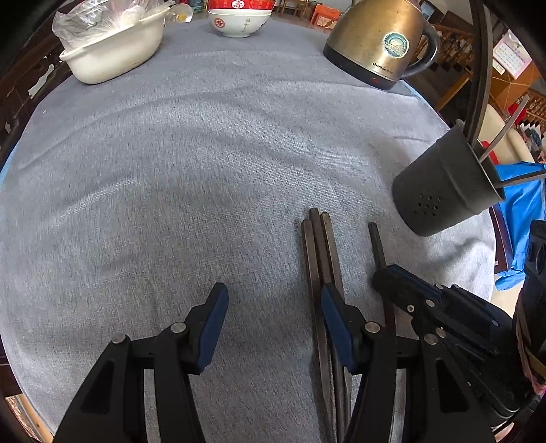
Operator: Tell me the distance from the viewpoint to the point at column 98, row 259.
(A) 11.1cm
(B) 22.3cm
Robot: A
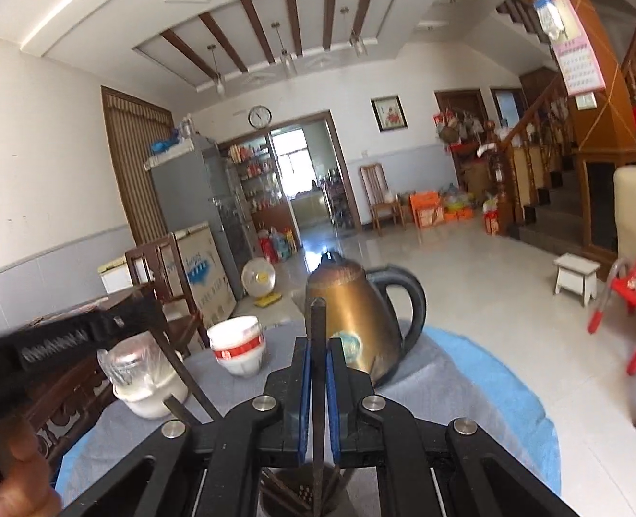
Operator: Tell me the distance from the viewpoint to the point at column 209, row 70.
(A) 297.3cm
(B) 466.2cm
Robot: A
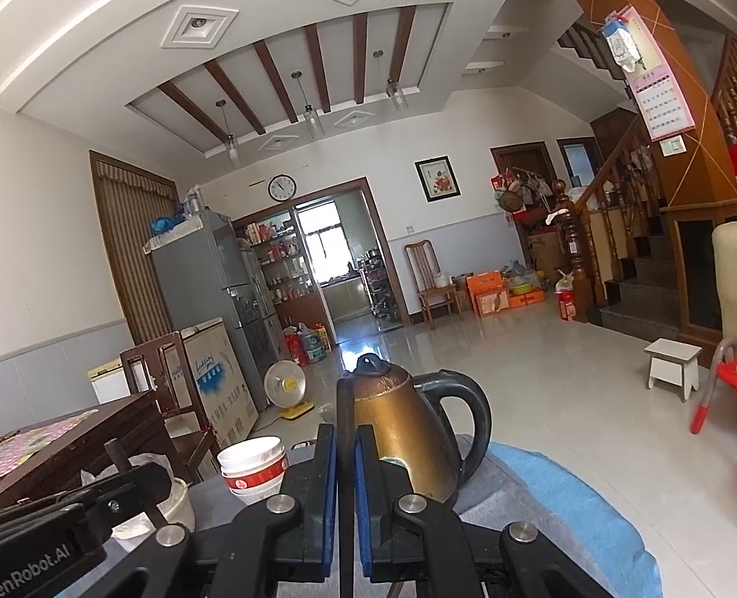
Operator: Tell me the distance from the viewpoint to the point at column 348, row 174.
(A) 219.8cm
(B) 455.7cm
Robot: B
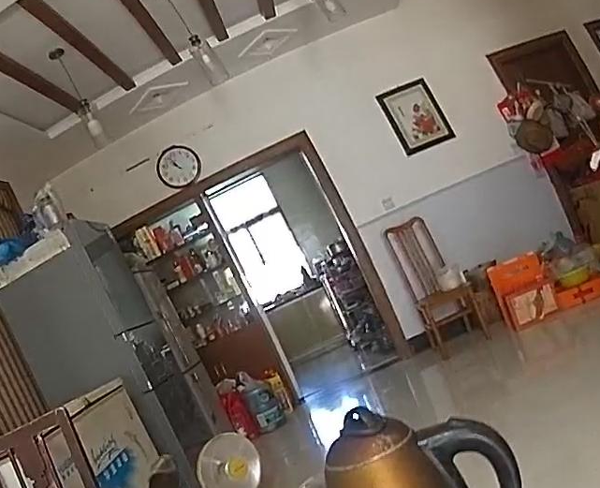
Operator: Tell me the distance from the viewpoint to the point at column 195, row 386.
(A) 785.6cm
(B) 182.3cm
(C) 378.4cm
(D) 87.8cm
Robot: C
